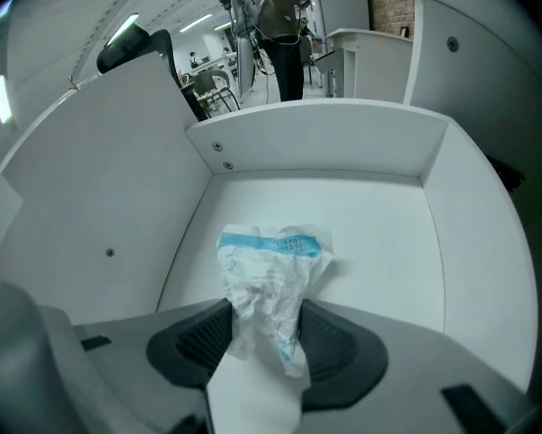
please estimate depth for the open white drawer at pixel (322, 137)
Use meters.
approx. 0.139 meters
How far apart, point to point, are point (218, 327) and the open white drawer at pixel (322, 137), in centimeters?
approx. 18.0 centimeters
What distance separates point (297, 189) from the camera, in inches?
approx. 6.7 inches
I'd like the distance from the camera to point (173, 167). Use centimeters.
approx. 15.2 centimeters
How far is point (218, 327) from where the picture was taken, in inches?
approx. 2.8 inches
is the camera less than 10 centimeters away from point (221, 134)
no
